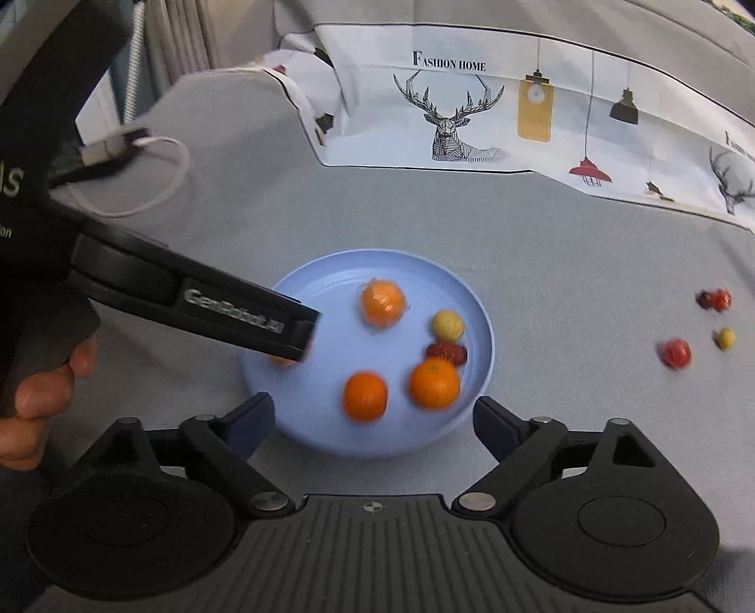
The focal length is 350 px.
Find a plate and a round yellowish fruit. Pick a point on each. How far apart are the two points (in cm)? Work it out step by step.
Plate: pixel (307, 390), depth ~ 26.0 cm
Round yellowish fruit: pixel (447, 322), depth ~ 27.9 cm
Difference across the image ~ 12.0 cm
Depth difference = 27.9 - 26.0 = 1.9 cm
Total distance = sqrt(difference across the image**2 + depth difference**2) = sqrt(12.0**2 + 1.9**2) = 12.1 cm
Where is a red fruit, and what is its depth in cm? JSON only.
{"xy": [677, 354], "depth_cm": 24.3}
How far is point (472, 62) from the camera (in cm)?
46.4
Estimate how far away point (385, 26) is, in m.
0.449
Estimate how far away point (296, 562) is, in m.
0.042
